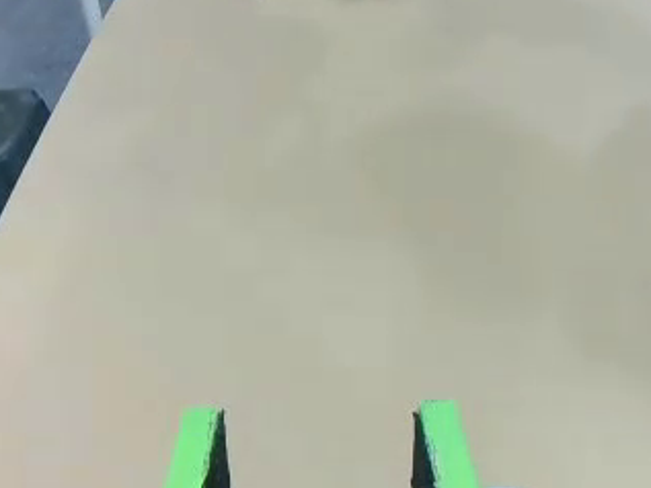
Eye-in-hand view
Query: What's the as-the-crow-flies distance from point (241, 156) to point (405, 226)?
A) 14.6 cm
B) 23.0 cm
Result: A
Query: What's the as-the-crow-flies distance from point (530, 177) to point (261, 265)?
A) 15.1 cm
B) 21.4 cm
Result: B
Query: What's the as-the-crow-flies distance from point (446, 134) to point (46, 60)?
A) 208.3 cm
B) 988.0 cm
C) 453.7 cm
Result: A
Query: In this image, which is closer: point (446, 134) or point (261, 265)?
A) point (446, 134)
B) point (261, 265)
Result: B
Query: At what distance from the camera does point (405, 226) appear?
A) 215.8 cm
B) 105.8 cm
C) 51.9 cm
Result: C
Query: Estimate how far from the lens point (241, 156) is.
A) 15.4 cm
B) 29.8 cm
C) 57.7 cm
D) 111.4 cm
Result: C
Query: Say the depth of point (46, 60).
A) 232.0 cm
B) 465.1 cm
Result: A
